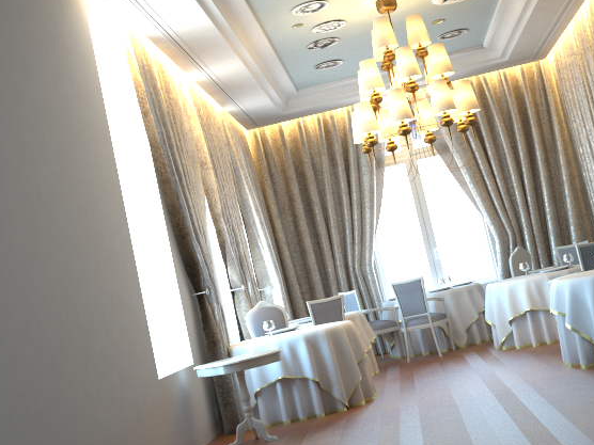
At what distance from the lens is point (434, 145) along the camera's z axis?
51.3 feet

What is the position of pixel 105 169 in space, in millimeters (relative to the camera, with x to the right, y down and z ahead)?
(-1581, -439, 7714)

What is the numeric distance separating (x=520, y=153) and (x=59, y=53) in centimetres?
981

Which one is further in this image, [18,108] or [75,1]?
[75,1]

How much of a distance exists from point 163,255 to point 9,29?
3669 millimetres

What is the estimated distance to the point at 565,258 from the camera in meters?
12.4

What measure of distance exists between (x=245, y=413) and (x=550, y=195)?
24.8 ft

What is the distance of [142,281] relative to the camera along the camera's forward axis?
9.41 meters

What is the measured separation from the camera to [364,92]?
34.8 feet

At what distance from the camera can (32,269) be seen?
18.7 feet

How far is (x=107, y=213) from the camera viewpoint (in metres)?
7.50

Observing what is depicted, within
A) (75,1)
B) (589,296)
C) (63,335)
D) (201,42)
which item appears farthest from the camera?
(201,42)

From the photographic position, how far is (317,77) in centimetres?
1421

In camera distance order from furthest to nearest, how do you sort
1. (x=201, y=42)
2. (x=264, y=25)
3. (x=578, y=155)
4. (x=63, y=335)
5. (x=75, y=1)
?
(x=578, y=155), (x=264, y=25), (x=201, y=42), (x=75, y=1), (x=63, y=335)

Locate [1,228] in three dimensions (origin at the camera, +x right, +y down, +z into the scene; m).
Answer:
(-1.70, 0.04, 5.35)

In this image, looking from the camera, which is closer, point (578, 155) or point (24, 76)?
point (24, 76)

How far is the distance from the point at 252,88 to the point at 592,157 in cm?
523

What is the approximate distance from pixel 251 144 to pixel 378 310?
3.88 meters

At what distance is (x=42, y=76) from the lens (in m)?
6.63

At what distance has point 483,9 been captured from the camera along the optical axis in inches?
488

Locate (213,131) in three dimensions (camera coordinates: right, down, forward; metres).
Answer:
(-1.11, -1.20, 12.47)

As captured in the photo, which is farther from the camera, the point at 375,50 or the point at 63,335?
the point at 375,50

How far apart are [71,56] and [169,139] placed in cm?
237
